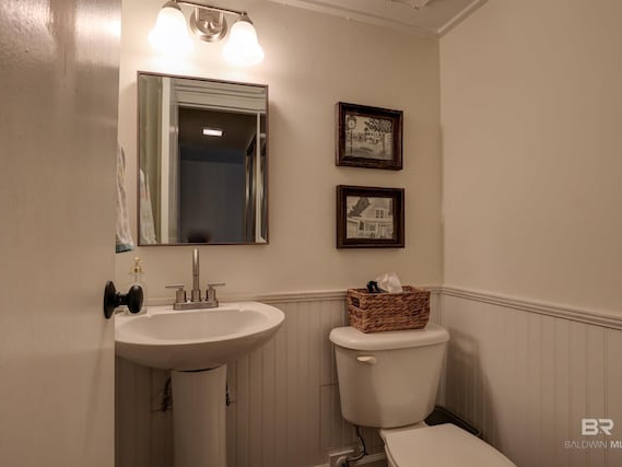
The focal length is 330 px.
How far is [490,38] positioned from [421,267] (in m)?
1.10

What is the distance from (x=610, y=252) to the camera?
1.07 meters

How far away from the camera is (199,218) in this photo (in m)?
1.37

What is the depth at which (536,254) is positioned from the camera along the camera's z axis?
4.23ft

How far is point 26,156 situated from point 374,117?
5.08ft

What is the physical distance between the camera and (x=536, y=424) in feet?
4.15

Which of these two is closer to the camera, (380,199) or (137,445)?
(137,445)

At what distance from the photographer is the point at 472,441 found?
1.15 metres

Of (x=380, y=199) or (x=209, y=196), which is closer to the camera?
(x=209, y=196)

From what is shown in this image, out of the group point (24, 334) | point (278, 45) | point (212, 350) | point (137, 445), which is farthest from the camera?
point (278, 45)

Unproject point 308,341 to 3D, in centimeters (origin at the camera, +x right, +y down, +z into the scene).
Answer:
(-1, 49, 151)

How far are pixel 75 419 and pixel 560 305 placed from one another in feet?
4.70

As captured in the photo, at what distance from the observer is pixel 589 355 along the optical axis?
1120 mm

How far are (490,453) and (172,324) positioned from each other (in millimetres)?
1161

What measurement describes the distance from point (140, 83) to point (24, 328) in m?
1.29

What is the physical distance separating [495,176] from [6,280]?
5.31ft

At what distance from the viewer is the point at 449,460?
40.8 inches

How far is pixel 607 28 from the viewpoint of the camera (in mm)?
1089

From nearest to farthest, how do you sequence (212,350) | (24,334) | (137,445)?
(24,334), (212,350), (137,445)

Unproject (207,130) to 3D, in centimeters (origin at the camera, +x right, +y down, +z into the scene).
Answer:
(-44, -44, 140)

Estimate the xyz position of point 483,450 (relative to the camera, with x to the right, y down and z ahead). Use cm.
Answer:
(57, 71, 109)

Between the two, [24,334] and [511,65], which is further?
[511,65]

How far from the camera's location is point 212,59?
1404 mm
